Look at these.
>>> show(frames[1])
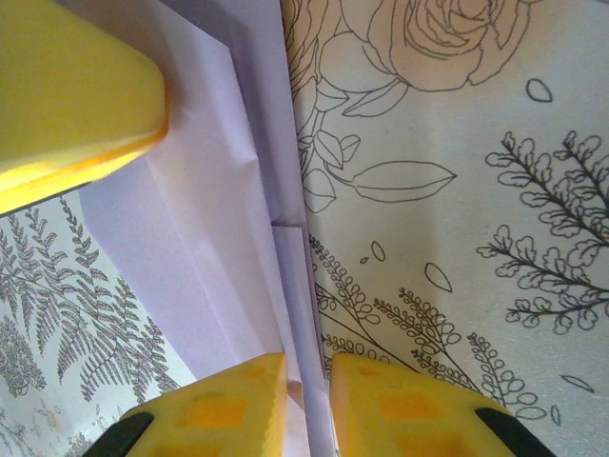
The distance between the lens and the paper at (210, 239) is 10.1 cm.
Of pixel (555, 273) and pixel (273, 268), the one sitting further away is pixel (273, 268).
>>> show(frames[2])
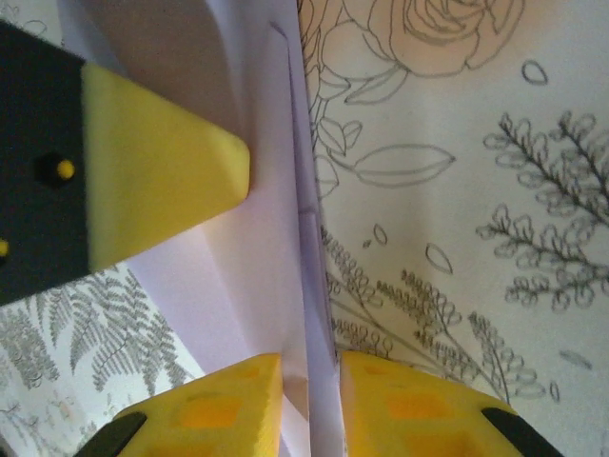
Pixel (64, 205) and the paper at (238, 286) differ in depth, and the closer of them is pixel (64, 205).
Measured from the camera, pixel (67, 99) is 6.0 cm away.
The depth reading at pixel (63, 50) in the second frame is 5.9 cm.
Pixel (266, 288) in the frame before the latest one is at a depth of 9.6 cm.
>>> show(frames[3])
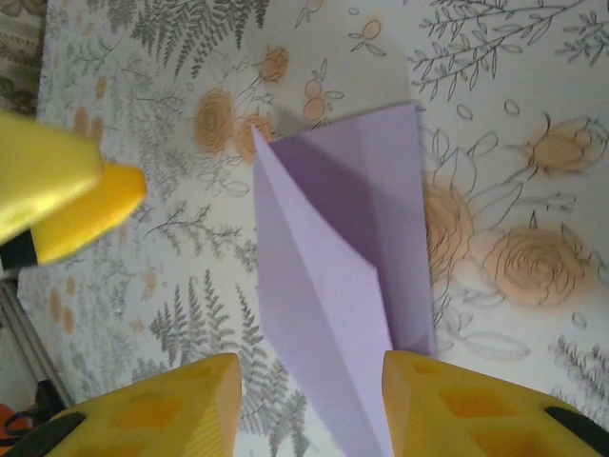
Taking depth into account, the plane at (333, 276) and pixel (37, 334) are 47.4 cm apart.
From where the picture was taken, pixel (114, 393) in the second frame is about 16.7 cm away.
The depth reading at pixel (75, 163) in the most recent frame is 12.0 cm.
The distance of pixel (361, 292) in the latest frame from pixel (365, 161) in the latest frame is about 5.7 cm.
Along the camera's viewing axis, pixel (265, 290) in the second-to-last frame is 10.1 cm out.
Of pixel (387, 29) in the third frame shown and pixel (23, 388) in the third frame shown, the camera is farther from pixel (23, 388) in the third frame shown.
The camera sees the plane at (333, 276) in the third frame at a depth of 17.2 cm.
